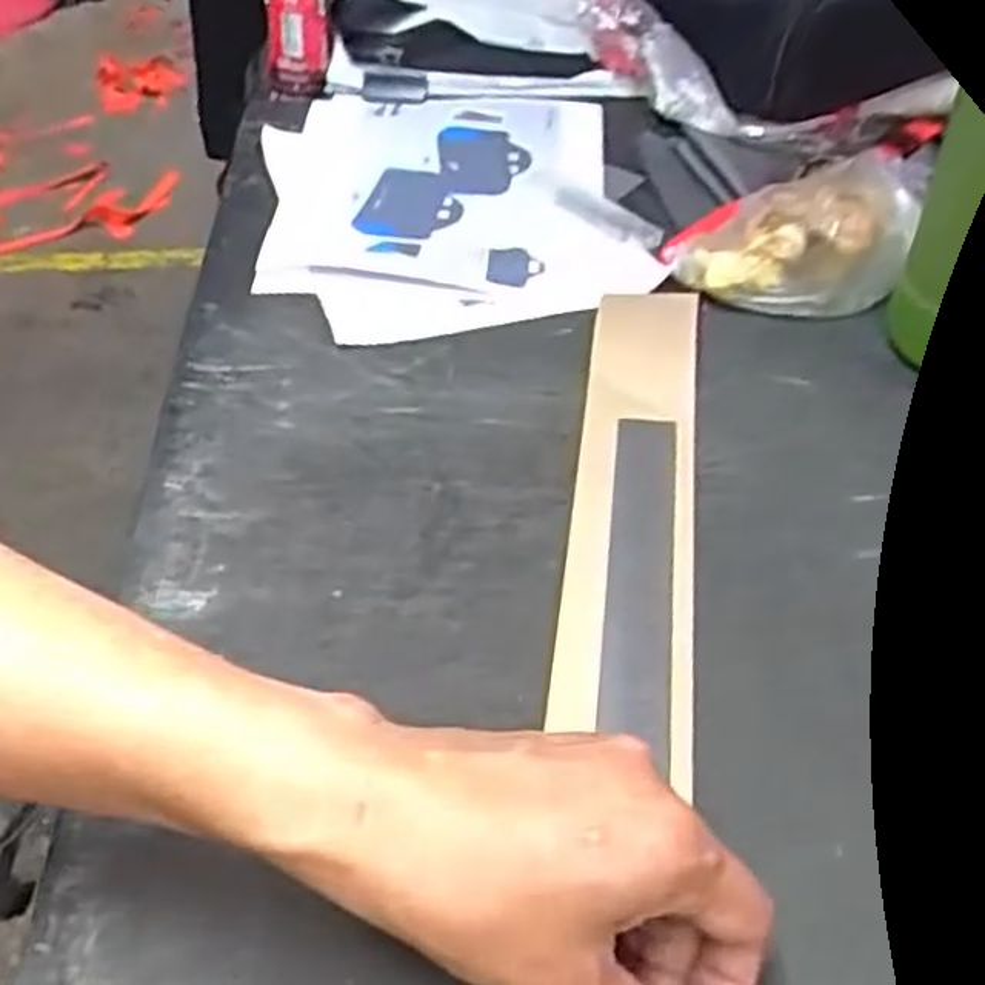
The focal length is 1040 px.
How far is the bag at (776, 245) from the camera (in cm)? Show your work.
Edges: (678, 283), (920, 198)
Actual size ≈ 15.7 cm
Size in the image = √((920 − 678)² + (283 − 198)²) = 256 px
Depth = focal length × actual size ÷ size in the image = 1040 × 15.7 ÷ 256 = 63.8 cm
